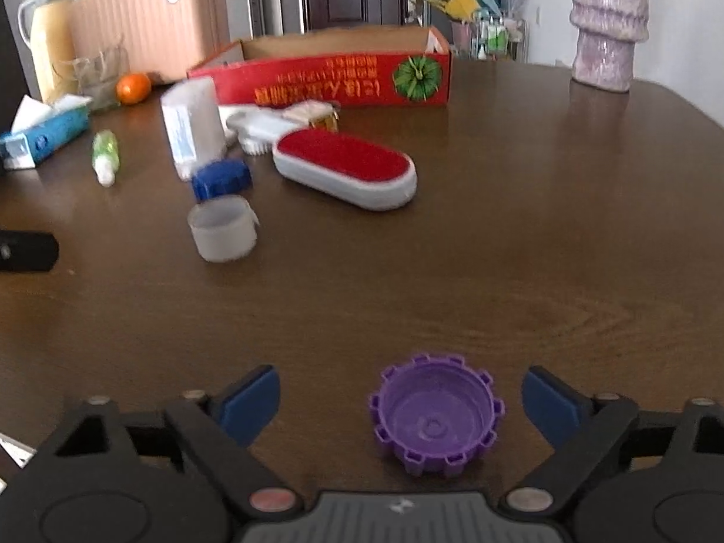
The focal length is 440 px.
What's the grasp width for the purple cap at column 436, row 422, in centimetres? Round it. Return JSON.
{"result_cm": 5}
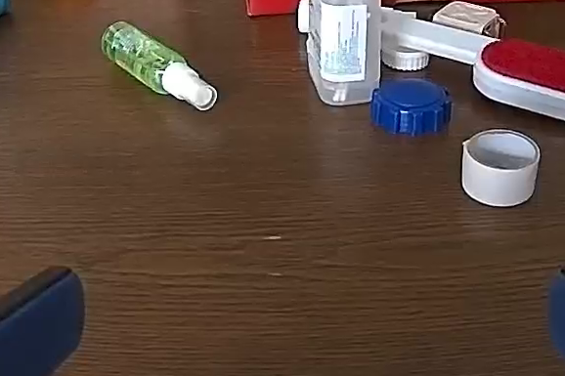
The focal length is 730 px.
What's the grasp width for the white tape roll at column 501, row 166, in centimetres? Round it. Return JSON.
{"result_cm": 5}
